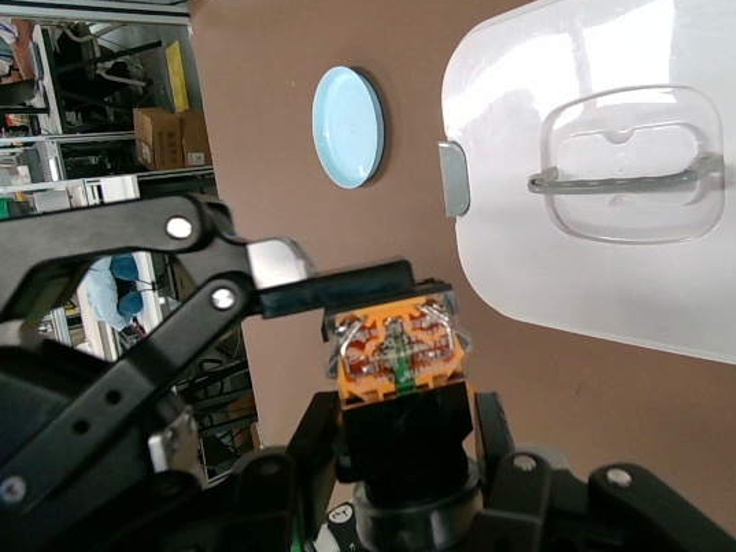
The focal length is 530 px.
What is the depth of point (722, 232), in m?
0.30
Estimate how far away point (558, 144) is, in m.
0.37
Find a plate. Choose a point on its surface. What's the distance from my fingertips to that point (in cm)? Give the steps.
Where the fingertips would meet: pixel (406, 418), depth ≈ 16.4 cm
Plate: pixel (348, 117), depth ≈ 82.1 cm
Ahead = object depth - fingertip depth = 82.1 - 16.4 = 65.7 cm
Right of the fingertips ≈ -13.3 cm
Down from the fingertips ≈ -22.8 cm
Total distance = √(ahead² + right² + down²) = √(65.7² + (-13.3)² + (-22.8)²) = 70.8 cm
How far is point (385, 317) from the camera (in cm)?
13.8
